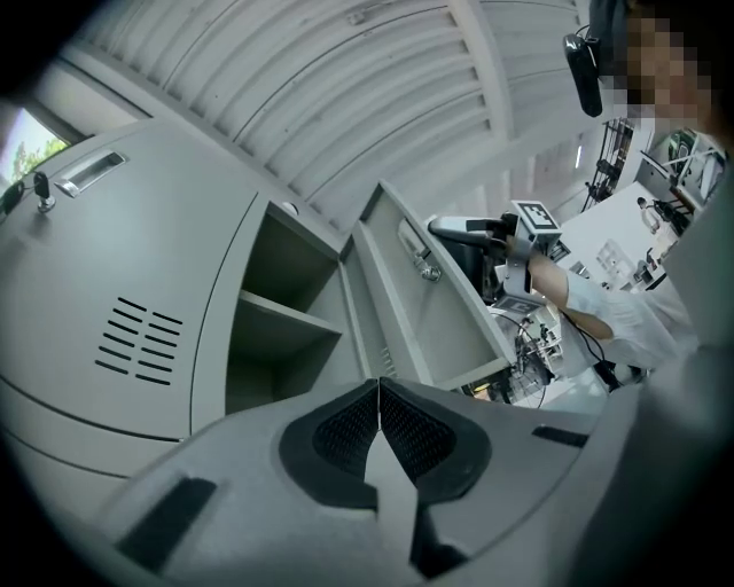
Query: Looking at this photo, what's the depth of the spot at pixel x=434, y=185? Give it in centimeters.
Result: Approximately 127.5 cm.
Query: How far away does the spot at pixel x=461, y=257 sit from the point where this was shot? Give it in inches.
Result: Approximately 9.6 in.
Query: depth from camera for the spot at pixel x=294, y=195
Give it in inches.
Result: Approximately 46.8 in.
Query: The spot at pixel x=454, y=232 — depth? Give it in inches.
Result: Approximately 8.4 in.
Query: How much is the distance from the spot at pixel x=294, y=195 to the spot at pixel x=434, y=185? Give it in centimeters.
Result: Approximately 114.5 cm.
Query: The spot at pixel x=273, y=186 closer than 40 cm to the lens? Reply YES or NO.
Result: NO.
